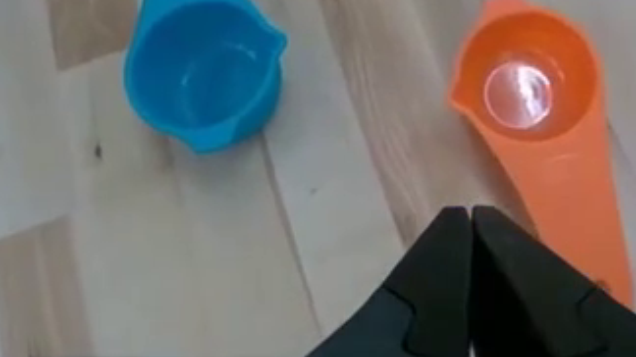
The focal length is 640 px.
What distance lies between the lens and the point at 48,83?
33.3 cm

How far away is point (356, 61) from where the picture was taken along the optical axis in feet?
0.996

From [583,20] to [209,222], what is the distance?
0.198 metres

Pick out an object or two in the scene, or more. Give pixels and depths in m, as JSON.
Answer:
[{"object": "orange cup", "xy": [529, 114], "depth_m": 0.271}]

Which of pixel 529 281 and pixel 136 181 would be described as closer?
pixel 529 281

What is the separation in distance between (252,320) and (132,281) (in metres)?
0.057

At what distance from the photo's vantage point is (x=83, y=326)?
0.294 meters

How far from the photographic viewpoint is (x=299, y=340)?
0.273 meters

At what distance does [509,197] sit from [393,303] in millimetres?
213

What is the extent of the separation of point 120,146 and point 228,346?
10.8cm

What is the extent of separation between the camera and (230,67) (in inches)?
11.98

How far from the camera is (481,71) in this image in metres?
0.268

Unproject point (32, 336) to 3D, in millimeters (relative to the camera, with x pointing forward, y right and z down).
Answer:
(297, -120, 67)

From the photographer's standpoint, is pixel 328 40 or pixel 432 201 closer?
pixel 432 201

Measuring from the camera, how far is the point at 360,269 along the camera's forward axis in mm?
276

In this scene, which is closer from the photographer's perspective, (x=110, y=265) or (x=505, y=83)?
(x=505, y=83)

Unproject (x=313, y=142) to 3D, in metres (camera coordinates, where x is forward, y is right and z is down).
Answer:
(0.296, -0.001, -0.017)

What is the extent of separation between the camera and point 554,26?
0.256 meters
